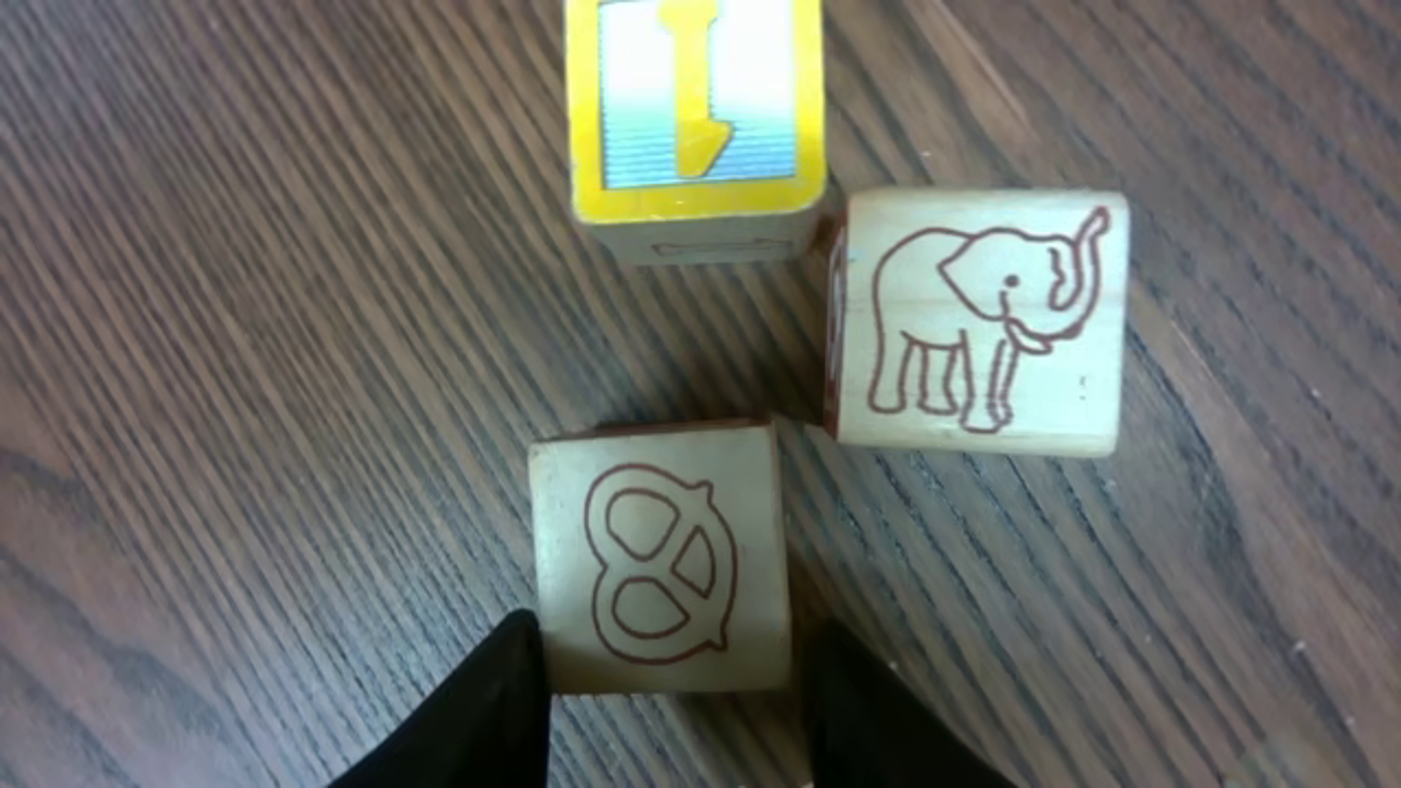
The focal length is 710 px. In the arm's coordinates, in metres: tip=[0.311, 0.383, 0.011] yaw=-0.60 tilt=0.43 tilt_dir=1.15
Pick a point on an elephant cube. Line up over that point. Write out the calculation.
Elephant cube: at (977, 318)
Where the gripper would land: (692, 652)
Error right in the image ≈ 0.032 m
Error up in the image ≈ 0.044 m
Image right, in the arm's axes = (cos(yaw), sin(yaw)) = (cos(-0.60), sin(-0.60)) = (0.825, -0.565)
Image up, in the arm's axes = (-sin(yaw), cos(yaw)) = (0.565, 0.825)
Move = error right × image right + error up × image up = 0.032 × (0.825, -0.565) + 0.044 × (0.565, 0.825) = (0.051, 0.018) m
New position = tip + move = (0.311, 0.383) + (0.051, 0.018) = (0.362, 0.401) m
Distance to move = √(0.051² + 0.018²) = 0.054 m
Lined up already (within 0.02 m)? 0.054 ≥ 0.02, so no
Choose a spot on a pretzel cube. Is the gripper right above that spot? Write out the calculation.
Pretzel cube: at (655, 557)
Where the gripper would land: (692, 652)
Error right in the image ≈ -0.004 m
Error up in the image ≈ 0.016 m
Image right, in the arm's axes = (cos(yaw), sin(yaw)) = (cos(-0.60), sin(-0.60)) = (0.825, -0.565)
Image up, in the arm's axes = (-sin(yaw), cos(yaw)) = (0.565, 0.825)
Move = error right × image right + error up × image up = -0.004 × (0.825, -0.565) + 0.016 × (0.565, 0.825) = (0.006, 0.015) m
New position = tip + move = (0.311, 0.383) + (0.006, 0.015) = (0.317, 0.398) m
Distance to move = √(0.006² + 0.015²) = 0.016 m
Lined up (within 0.02 m)? 0.016 < 0.02, so yes
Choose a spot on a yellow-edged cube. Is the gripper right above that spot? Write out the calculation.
Yellow-edged cube: at (699, 110)
Where the gripper would land: (692, 652)
Error right in the image ≈ 0.001 m
Error up in the image ≈ 0.067 m
Image right, in the arm's axes = (cos(yaw), sin(yaw)) = (cos(-0.60), sin(-0.60)) = (0.825, -0.565)
Image up, in the arm's axes = (-sin(yaw), cos(yaw)) = (0.565, 0.825)
Move = error right × image right + error up × image up = 0.001 × (0.825, -0.565) + 0.067 × (0.565, 0.825) = (0.039, 0.055) m
New position = tip + move = (0.311, 0.383) + (0.039, 0.055) = (0.350, 0.438) m
Distance to move = √(0.039² + 0.055²) = 0.067 m
Lined up (within 0.02 m)? 0.067 ≥ 0.02, so no
